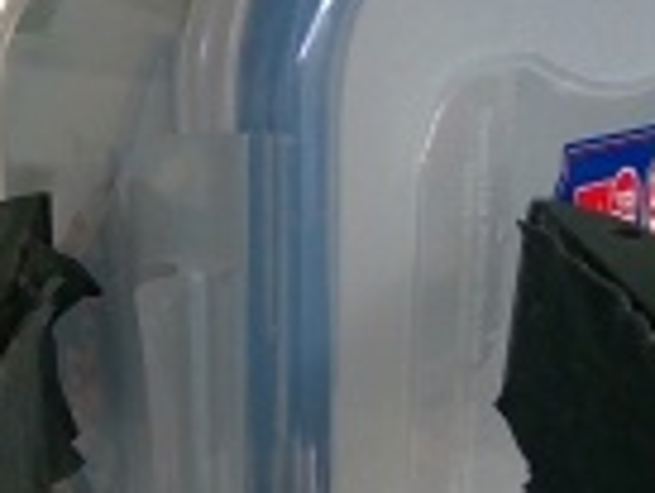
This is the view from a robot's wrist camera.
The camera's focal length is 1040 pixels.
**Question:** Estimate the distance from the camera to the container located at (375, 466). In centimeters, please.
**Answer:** 9.5 cm.

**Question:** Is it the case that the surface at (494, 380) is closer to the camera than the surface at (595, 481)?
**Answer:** No.

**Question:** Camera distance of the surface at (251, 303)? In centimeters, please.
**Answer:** 8.1 cm.

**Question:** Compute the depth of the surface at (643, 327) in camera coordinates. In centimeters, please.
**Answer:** 8.2 cm.

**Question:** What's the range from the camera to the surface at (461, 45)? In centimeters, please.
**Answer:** 9.7 cm.

